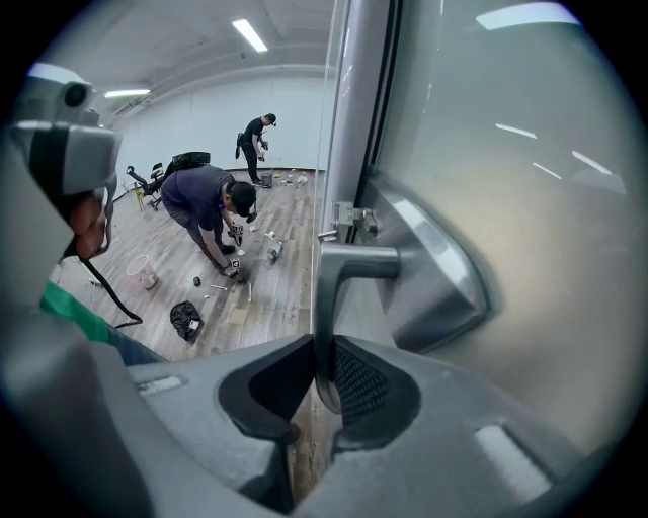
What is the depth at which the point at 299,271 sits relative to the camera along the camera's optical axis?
1.404 meters

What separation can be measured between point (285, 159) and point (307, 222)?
277.9 centimetres

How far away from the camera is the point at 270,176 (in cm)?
279.7

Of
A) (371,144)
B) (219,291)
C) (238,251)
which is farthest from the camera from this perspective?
(238,251)

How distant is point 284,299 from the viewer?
118.2 centimetres

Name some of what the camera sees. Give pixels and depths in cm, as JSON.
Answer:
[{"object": "lever handle", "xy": [326, 304], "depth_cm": 8.6}]

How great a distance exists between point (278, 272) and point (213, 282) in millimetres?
618

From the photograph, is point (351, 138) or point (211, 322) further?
point (211, 322)

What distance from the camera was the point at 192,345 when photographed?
81.9 centimetres

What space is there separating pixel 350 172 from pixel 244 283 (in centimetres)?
133.4

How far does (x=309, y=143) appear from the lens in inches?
130.01

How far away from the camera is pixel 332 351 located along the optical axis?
3.60 inches

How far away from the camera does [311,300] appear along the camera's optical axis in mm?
1215

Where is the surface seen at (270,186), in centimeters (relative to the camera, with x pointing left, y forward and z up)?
(110.1, 283.7, 155.8)

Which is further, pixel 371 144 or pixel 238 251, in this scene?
pixel 238 251

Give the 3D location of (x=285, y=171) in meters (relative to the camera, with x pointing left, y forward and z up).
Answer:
(1.048, 3.620, 2.419)

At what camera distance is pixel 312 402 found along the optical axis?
74.8cm

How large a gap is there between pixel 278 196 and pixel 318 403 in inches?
112.15
